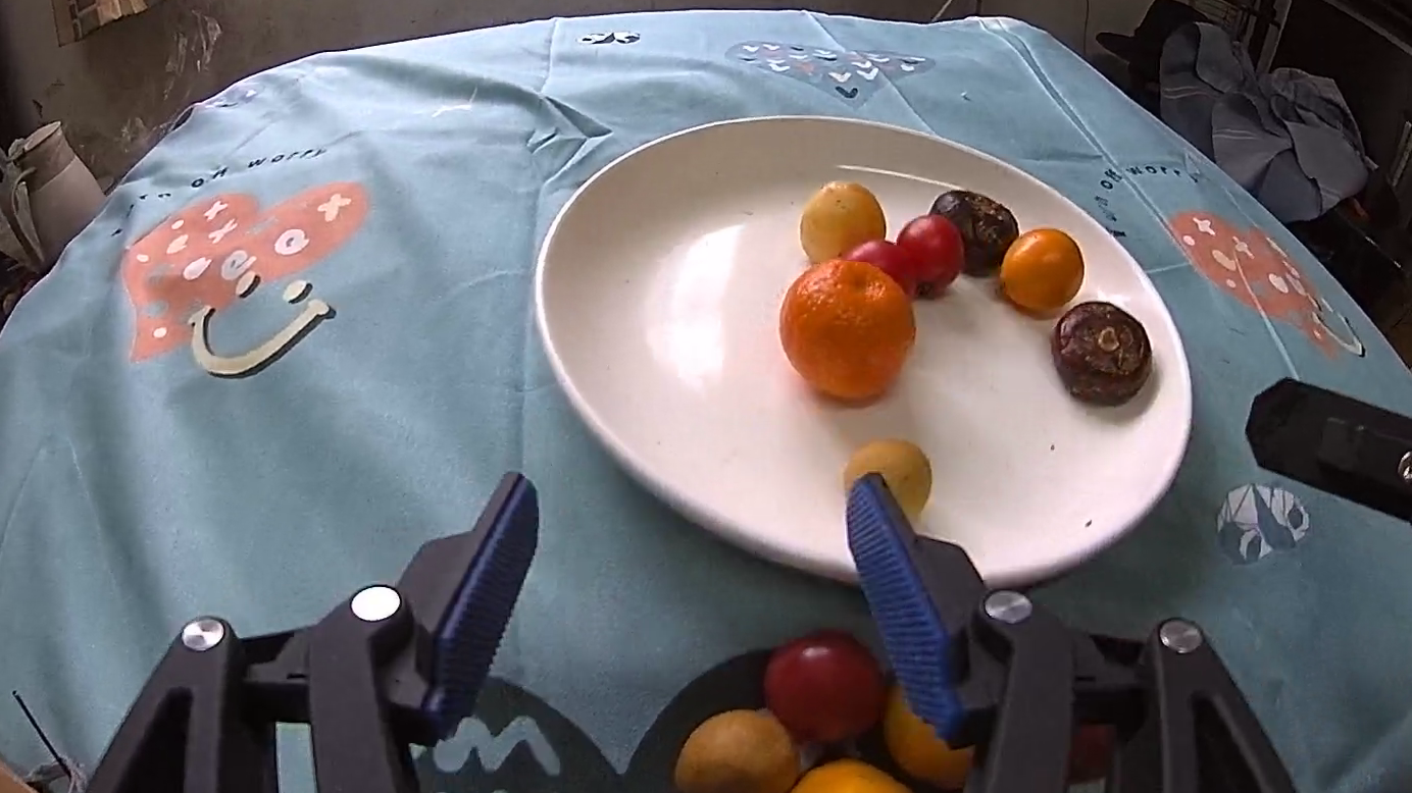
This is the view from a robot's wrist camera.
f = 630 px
<question>How far should the jaws open to grab the orange fruit at <845, 316>? Roughly is fine.</question>
<answer>About 2 inches.</answer>
<question>distance from camera to the white oval plate at <669, 266>? Roughly is fine.</question>
<answer>About 10 inches.</answer>
<question>Which is farther from the spot the photo was taken from, the orange fruit at <845, 316> or the red tomato at <822, 680>?</question>
<answer>The orange fruit.</answer>
